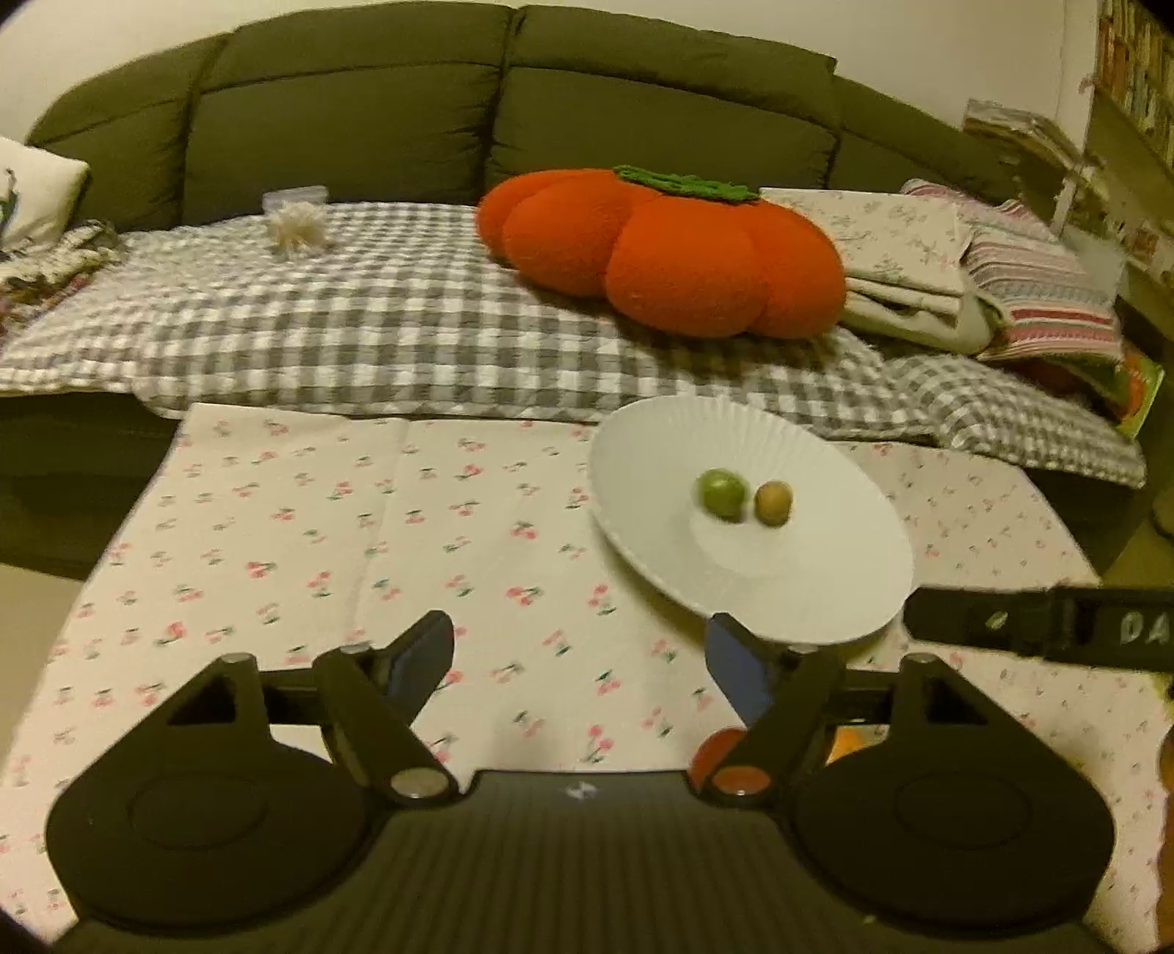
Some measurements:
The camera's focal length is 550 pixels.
I'm trying to tell which is farther from the camera, the green fruit seen at (719, 488) or the grey checked blanket seen at (405, 319). Answer: The grey checked blanket
Check whether the width of the green fruit seen at (719, 488) is under 2 cm. Yes or no? Answer: No
depth from camera for the white plate seen at (825, 577) Answer: 30.3 cm
